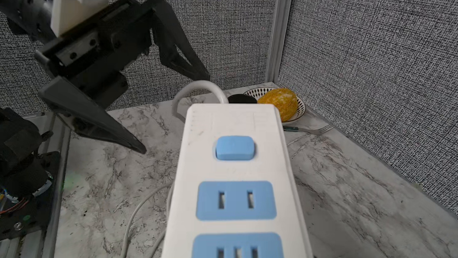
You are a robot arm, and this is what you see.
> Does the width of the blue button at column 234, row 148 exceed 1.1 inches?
No
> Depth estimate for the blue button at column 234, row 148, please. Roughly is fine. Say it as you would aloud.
Four inches
